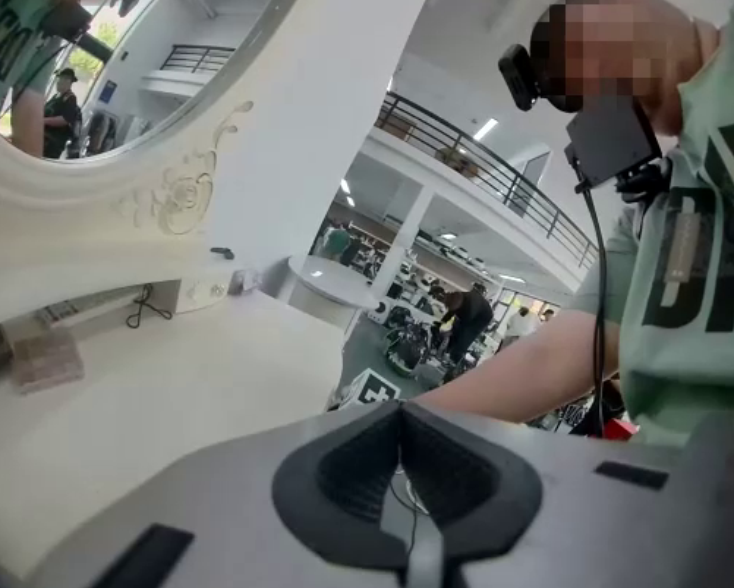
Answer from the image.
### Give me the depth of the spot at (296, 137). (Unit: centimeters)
65.3 centimeters

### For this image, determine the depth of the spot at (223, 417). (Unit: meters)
0.225 meters

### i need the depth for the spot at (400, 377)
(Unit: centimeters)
222.7 centimeters

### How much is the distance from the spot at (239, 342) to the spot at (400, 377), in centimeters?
209.8 centimeters

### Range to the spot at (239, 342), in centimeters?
37.4 centimeters

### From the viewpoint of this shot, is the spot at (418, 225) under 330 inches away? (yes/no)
yes

